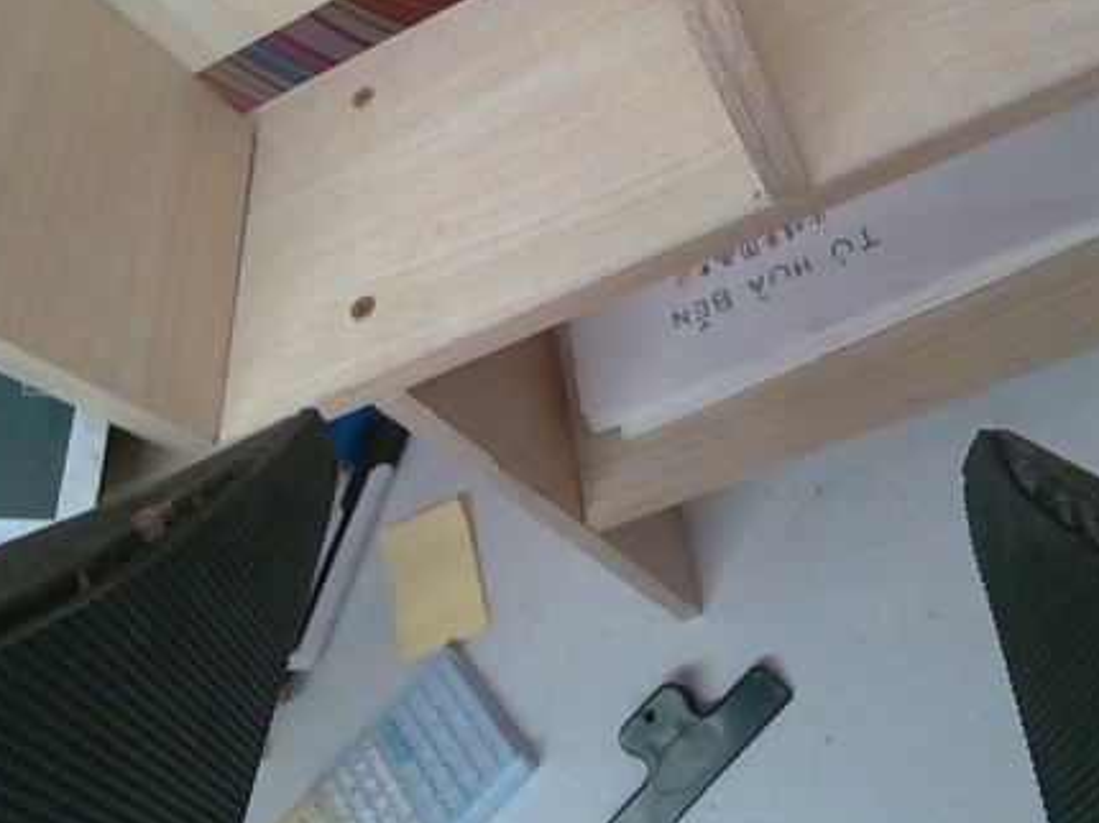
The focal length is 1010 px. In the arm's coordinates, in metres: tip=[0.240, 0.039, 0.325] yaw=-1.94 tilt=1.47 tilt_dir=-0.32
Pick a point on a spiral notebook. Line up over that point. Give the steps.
Spiral notebook: at (1051, 187)
Where the gripper would land: (983, 786)
Offset right in the image ~ 0.072 m
Offset up in the image ~ 0.169 m
Image right, in the arm's axes = (cos(yaw), sin(yaw)) = (cos(-1.94), sin(-1.94)) = (-0.361, -0.933)
Image up, in the arm's axes = (-sin(yaw), cos(yaw)) = (0.933, -0.361)
Move = offset right * image right + offset up * image up = 0.072 * (-0.361, -0.933) + 0.169 * (0.933, -0.361) = (0.132, -0.128) m
Target = tip + move = (0.240, 0.039) + (0.132, -0.128) = (0.372, -0.089) m
Distance to move = sqrt(0.132**2 + (-0.128)**2) = 0.184 m
Lined up before the move (within 0.02 m)? 0.184 >= 0.02, so no
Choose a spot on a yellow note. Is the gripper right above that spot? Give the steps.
Yellow note: at (425, 548)
Where the gripper would land: (983, 786)
Offset right in the image ~ -0.274 m
Offset up in the image ~ 0.133 m
Image right, in the arm's axes = (cos(yaw), sin(yaw)) = (cos(-1.94), sin(-1.94)) = (-0.361, -0.933)
Image up, in the arm's axes = (-sin(yaw), cos(yaw)) = (0.933, -0.361)
Move = offset right * image right + offset up * image up = -0.274 * (-0.361, -0.933) + 0.133 * (0.933, -0.361) = (0.223, 0.208) m
Target = tip + move = (0.240, 0.039) + (0.223, 0.208) = (0.463, 0.247) m
Distance to move = sqrt(0.223**2 + 0.208**2) = 0.305 m
Lined up (within 0.02 m)? 0.305 >= 0.02, so no
